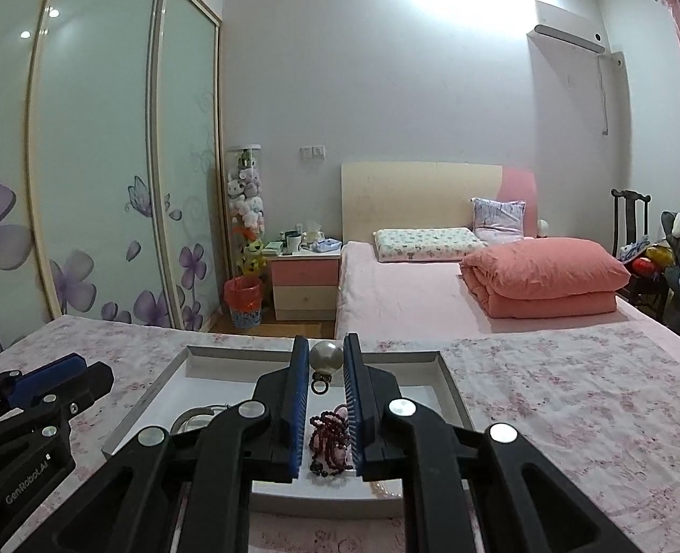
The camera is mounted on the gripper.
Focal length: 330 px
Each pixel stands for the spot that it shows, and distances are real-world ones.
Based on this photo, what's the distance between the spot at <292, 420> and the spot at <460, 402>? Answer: 271mm
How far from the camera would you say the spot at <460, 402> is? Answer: 295mm
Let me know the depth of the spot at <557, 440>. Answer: 252mm
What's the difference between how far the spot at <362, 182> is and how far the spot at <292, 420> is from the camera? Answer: 2103mm
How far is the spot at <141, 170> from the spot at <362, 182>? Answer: 1410mm
